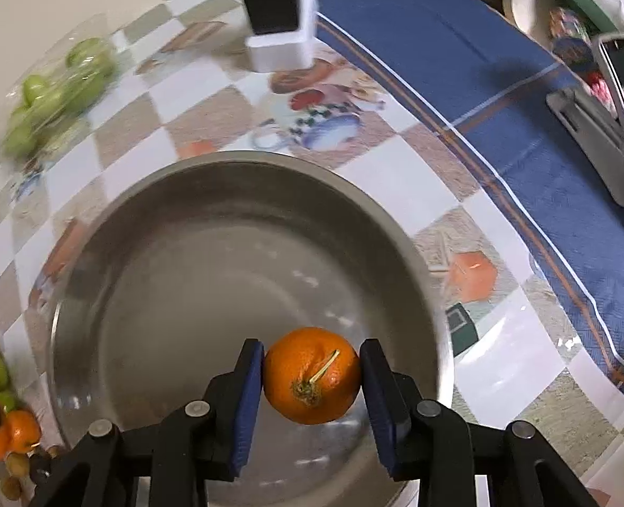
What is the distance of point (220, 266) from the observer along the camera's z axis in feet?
0.619

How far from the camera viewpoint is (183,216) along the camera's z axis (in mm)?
192

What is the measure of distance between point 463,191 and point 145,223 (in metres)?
0.201

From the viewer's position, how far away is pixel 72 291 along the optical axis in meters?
0.168

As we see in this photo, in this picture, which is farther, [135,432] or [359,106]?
[359,106]

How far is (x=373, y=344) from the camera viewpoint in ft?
0.370

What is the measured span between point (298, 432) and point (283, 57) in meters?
0.260

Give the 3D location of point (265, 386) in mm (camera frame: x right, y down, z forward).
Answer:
(-17, 48, 109)

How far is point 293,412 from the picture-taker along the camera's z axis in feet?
0.342

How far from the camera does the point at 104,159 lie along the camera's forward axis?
0.231m

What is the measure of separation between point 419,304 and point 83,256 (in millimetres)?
199

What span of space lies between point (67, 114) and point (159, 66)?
0.365 ft

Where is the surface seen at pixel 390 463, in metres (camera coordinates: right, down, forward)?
(0.019, 0.051, 0.066)

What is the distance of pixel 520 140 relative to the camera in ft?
0.632

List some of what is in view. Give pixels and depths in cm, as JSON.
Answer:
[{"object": "white box", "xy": [283, 44], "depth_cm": 20.8}]

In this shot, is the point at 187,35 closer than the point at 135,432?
No

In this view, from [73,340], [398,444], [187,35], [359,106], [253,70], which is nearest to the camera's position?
[398,444]

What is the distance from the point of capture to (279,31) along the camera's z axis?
20.7cm
